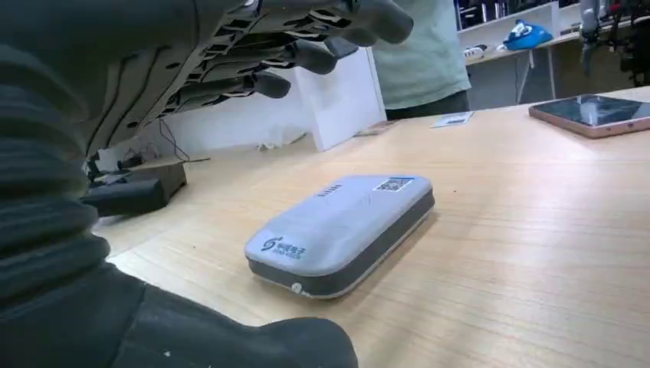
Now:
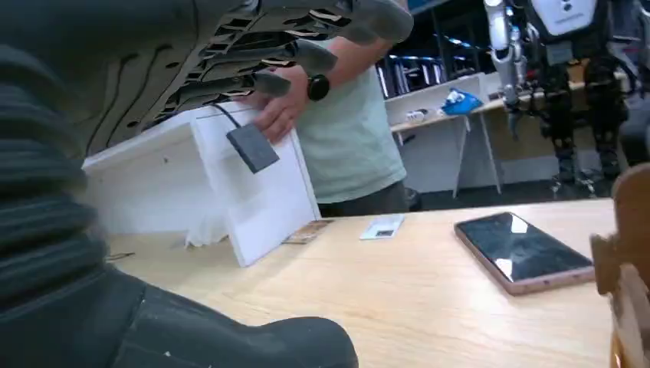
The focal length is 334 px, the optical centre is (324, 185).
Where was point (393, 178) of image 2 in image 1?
[460, 86]
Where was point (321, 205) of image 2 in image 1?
[388, 111]
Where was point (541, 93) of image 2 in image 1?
[627, 22]
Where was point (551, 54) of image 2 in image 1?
out of view
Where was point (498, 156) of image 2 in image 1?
[561, 93]
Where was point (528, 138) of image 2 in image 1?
[600, 76]
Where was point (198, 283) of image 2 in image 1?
[281, 164]
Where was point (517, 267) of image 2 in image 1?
[599, 119]
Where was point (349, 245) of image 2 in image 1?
[421, 131]
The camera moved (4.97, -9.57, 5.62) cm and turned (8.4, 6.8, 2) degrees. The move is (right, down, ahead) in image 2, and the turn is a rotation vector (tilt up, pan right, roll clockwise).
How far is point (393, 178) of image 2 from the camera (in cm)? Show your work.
Same point in image 1: (460, 86)
Lens distortion: small
Without the rotation = (460, 86) rotated by (-8.4, -6.8, -2) degrees = (410, 137)
Disparity in y = 137 − 178 = -41 px
Pixels from centre = 137 − 185 = -48 px
Depth = (focal length × move down − pixels from centre × move ahead) ÷ disparity = (334 × (-9.57) − (-48) × 5.62) ÷ (-41) = (-3196.38 − (-269.76)) ÷ (-41) = -2926.62 ÷ (-41) = 71.4 cm
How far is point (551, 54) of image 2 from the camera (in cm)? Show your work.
Same point in image 1: out of view, so can't triangulate
Depth by eye ≈ 160.8 cm
